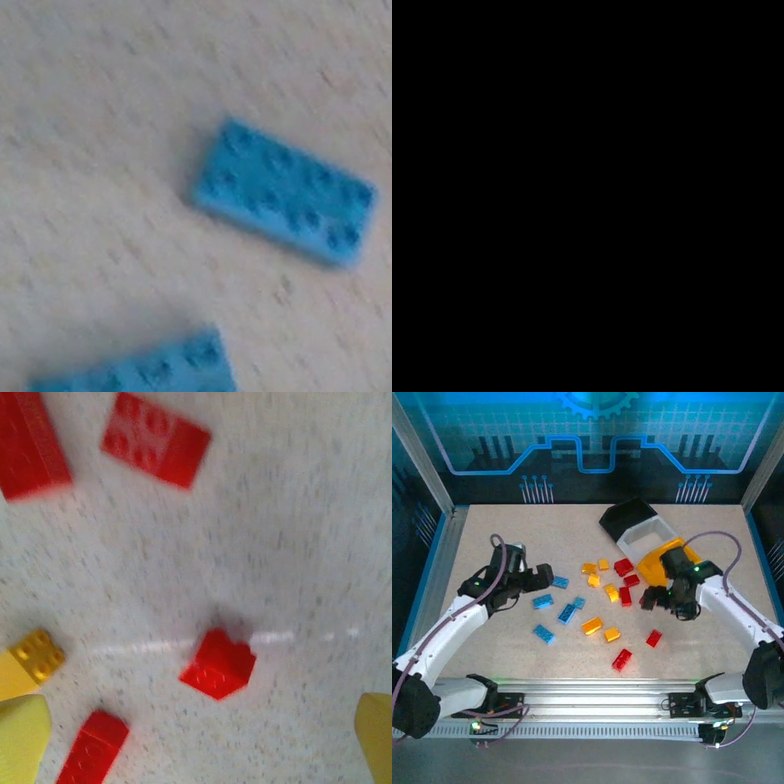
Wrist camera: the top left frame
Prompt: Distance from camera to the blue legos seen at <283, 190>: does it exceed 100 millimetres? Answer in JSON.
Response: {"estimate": true}

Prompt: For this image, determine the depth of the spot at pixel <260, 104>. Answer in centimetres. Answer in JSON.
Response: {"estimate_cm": 29.6}

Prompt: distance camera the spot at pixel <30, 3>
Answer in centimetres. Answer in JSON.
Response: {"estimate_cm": 28.5}

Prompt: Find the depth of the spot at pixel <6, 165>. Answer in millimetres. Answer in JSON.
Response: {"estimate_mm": 269}

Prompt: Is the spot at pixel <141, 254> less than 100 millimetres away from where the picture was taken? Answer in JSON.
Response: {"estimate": false}

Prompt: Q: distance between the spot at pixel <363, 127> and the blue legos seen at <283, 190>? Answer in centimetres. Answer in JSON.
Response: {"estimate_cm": 5.7}

